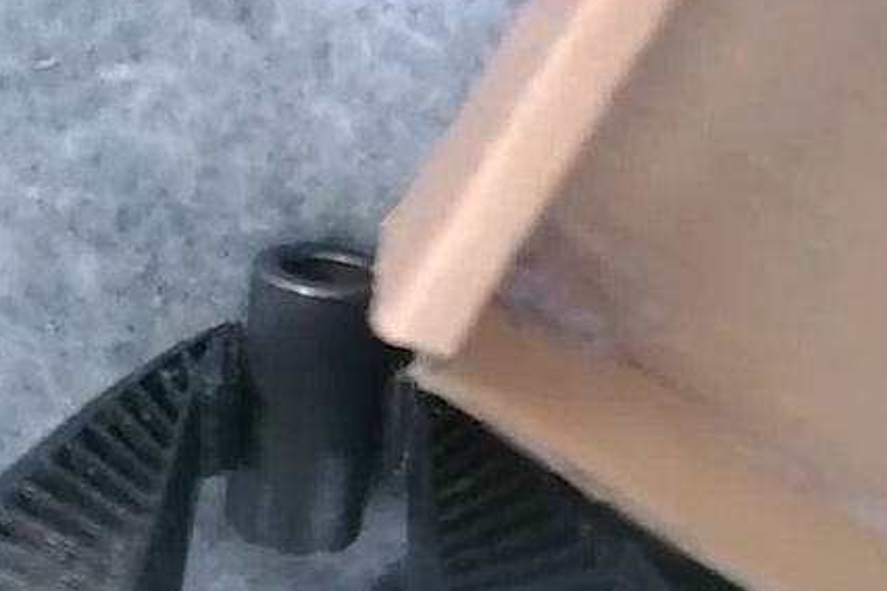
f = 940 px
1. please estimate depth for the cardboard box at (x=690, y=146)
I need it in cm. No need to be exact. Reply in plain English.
The cardboard box at (x=690, y=146) sits 13 centimeters from the camera.
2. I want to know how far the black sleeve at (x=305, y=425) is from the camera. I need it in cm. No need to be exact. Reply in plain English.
In this image, the depth of the black sleeve at (x=305, y=425) is roughly 12 centimeters.
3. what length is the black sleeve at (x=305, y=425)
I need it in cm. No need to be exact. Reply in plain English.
In the real world, the longest dimension of the black sleeve at (x=305, y=425) is about 4 centimeters.
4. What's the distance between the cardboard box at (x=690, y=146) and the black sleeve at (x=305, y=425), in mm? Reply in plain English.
The distance from the cardboard box at (x=690, y=146) to the black sleeve at (x=305, y=425) is 67 millimeters.
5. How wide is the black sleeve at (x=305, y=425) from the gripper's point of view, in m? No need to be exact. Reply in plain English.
The width across the black sleeve at (x=305, y=425) works out to 0.02 meters.
